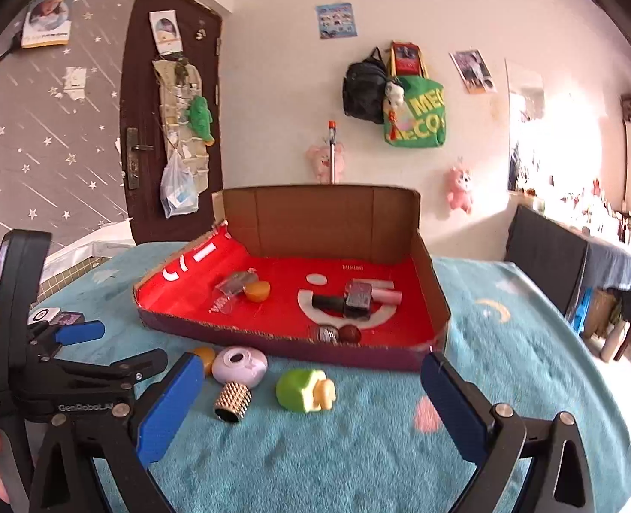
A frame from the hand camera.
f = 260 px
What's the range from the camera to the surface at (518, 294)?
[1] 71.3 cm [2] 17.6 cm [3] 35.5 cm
[3]
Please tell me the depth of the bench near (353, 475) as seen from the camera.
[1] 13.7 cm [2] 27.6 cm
[1]
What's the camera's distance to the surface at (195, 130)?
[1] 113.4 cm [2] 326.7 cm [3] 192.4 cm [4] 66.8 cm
[1]
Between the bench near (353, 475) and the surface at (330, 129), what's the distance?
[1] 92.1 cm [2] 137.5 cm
[2]
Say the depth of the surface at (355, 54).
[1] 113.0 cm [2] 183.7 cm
[1]
